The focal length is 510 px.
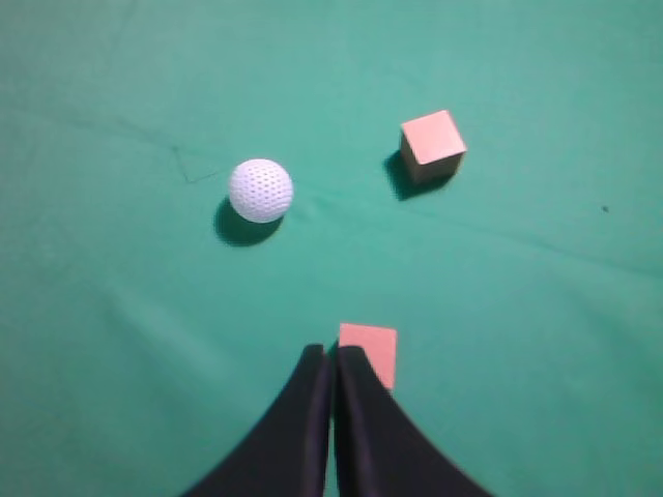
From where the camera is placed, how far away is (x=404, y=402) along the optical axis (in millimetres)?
289

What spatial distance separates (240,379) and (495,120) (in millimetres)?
238

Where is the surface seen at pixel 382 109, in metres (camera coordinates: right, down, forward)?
(0.034, -0.084, 0.356)

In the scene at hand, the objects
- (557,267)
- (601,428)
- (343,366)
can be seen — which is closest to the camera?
(343,366)

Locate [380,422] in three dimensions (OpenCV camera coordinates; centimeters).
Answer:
(0.7, 3.1, 8.1)

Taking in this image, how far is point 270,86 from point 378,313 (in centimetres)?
18.0

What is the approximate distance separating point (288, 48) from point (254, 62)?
28mm

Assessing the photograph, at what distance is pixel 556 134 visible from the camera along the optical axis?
1.133 feet

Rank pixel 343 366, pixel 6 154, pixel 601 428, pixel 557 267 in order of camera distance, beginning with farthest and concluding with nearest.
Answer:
1. pixel 6 154
2. pixel 557 267
3. pixel 601 428
4. pixel 343 366

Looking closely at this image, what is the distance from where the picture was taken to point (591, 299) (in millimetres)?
307

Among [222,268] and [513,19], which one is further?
[513,19]

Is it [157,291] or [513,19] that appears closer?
[157,291]

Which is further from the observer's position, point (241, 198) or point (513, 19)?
point (513, 19)

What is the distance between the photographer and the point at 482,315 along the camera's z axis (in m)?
0.305

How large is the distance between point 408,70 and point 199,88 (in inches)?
5.95

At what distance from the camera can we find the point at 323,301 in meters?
0.310

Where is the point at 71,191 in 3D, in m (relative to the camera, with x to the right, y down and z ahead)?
(-0.176, -0.026, 0.344)

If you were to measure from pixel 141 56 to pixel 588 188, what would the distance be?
0.328 metres

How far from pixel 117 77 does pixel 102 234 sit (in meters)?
0.123

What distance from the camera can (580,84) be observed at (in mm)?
358

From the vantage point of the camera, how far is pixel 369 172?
339mm

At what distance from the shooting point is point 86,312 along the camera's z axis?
1.030 ft

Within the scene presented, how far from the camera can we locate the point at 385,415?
0.274 feet
